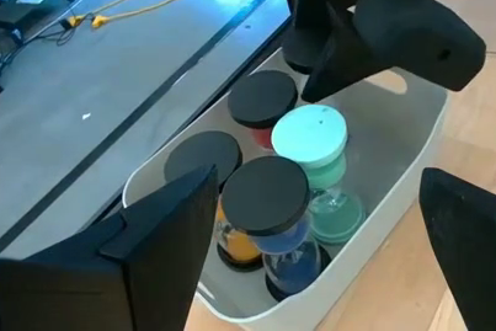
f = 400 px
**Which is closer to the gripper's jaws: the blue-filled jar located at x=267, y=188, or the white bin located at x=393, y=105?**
The blue-filled jar.

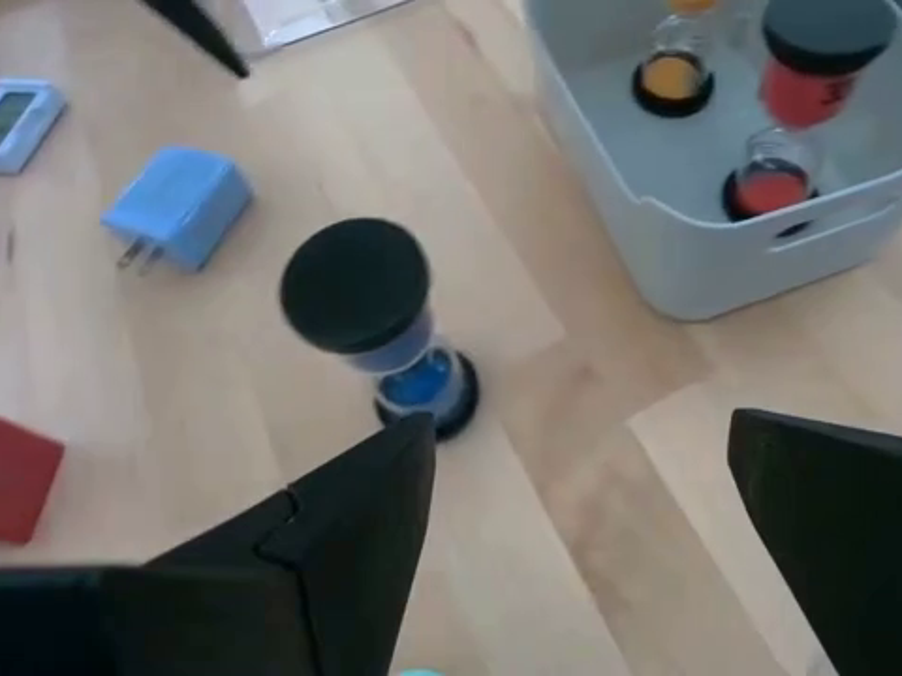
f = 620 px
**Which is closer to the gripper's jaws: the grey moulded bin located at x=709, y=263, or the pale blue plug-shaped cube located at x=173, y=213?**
The grey moulded bin.

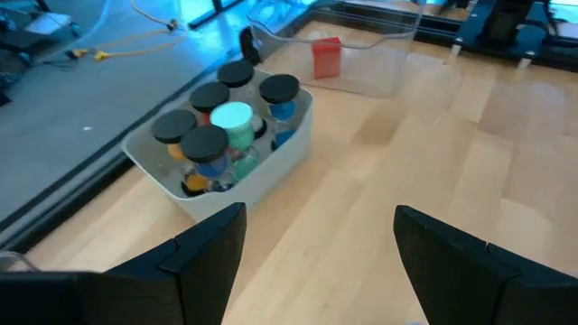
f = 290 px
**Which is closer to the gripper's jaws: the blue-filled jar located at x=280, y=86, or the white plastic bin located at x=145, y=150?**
The blue-filled jar.

